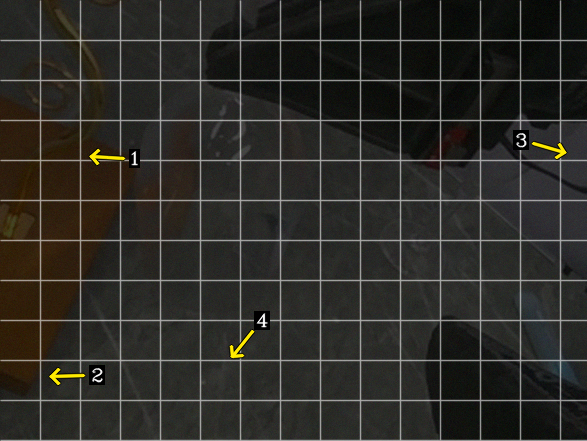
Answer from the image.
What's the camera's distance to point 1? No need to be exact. 0.58 m
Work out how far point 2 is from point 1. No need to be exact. 0.18 m
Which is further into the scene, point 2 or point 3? Point 3
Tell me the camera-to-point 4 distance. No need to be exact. 0.55 m
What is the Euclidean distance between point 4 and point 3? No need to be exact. 0.42 m
